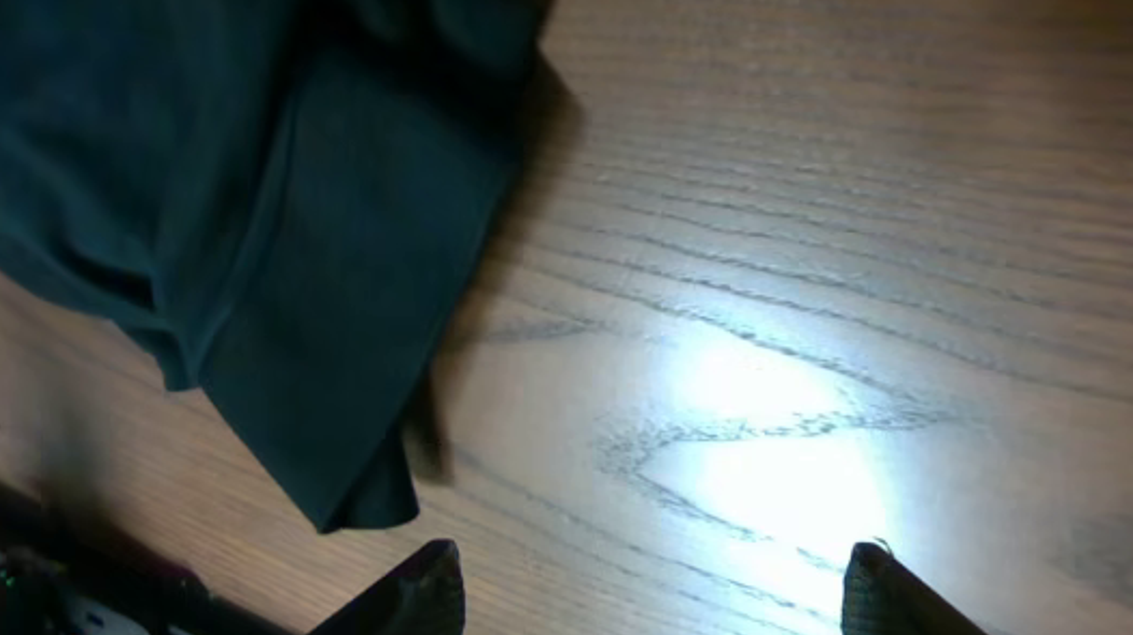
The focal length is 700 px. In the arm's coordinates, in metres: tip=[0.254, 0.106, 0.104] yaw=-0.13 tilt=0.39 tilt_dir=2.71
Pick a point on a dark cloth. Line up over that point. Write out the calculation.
Dark cloth: pixel (246, 151)
Spot straight below the gripper: (806, 346)
Offset right in the image ≈ -0.155 m
Offset up in the image ≈ 0.052 m
Image right, in the arm's axes = (cos(yaw), sin(yaw)) = (cos(-0.13), sin(-0.13)) = (0.992, -0.130)
Image up, in the arm's axes = (-sin(yaw), cos(yaw)) = (0.130, 0.992)
Move = offset right * image right + offset up * image up = -0.155 * (0.992, -0.130) + 0.052 * (0.130, 0.992) = (-0.147, 0.072) m
New position = tip + move = (0.254, 0.106) + (-0.147, 0.072) = (0.107, 0.178) m
Length of the move = sqrt((-0.147)^2 + 0.072^2) = 0.164 m
Lined up to begin with (within 0.02 m)? 0.164 >= 0.02, so no
